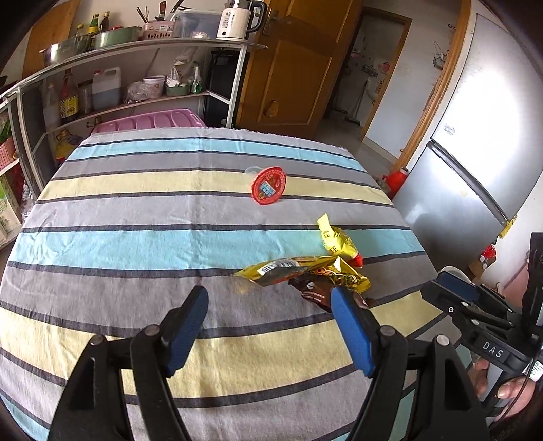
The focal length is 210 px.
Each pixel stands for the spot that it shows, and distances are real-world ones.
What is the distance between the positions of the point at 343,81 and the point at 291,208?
3.31m

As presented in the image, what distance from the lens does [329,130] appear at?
220.5 cm

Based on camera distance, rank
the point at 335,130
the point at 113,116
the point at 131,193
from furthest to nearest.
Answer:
the point at 335,130 → the point at 113,116 → the point at 131,193

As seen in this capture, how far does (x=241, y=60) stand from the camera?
2.299 feet

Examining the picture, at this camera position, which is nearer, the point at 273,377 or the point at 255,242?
the point at 273,377

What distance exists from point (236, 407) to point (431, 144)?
3.069 feet

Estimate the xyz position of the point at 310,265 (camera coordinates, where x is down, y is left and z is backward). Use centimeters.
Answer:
(2.5, -3.3, -16.2)

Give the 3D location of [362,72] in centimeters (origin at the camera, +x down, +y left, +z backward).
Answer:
(-266.5, -155.8, -242.3)

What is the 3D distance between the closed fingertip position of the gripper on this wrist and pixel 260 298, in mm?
37

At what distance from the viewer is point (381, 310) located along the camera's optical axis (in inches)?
7.01

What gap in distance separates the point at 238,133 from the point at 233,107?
0.70 metres

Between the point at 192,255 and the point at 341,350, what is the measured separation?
15.1cm

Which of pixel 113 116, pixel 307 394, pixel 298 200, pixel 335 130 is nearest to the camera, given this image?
pixel 307 394

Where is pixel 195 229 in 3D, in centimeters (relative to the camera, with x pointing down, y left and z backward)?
(-0.4, 7.0, -19.2)

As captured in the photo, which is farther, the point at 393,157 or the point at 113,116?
the point at 393,157

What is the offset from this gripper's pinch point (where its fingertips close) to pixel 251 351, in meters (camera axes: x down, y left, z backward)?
(0.050, 0.012, -0.002)

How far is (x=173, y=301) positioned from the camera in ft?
0.47

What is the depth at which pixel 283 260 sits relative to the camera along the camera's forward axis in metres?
0.16

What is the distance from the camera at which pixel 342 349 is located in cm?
14.6

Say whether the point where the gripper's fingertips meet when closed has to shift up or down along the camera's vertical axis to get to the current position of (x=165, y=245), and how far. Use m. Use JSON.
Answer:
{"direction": "up", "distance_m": 0.024}

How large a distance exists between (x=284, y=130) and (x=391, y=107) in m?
1.57

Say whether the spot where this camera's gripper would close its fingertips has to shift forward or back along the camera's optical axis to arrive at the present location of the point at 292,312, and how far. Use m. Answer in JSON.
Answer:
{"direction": "forward", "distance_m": 0.030}

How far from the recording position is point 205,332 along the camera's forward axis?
0.13 metres

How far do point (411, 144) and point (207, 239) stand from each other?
1389 mm

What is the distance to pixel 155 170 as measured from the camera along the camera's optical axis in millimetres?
238

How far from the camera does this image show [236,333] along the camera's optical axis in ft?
0.46

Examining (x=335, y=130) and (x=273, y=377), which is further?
(x=335, y=130)
